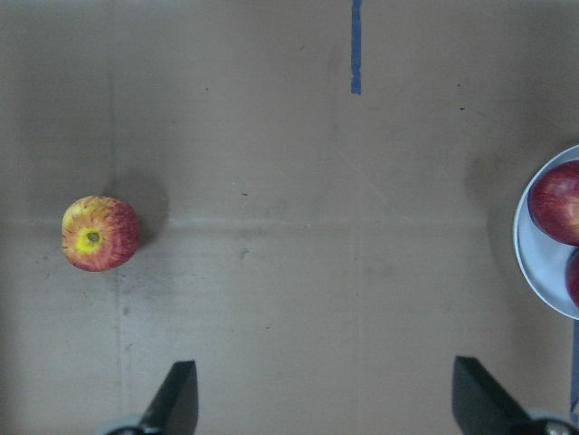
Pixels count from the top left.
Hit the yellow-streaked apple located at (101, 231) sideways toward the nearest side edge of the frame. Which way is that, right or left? left
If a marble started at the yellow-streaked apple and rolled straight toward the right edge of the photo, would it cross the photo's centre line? yes
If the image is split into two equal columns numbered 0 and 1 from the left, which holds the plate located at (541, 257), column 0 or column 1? column 1
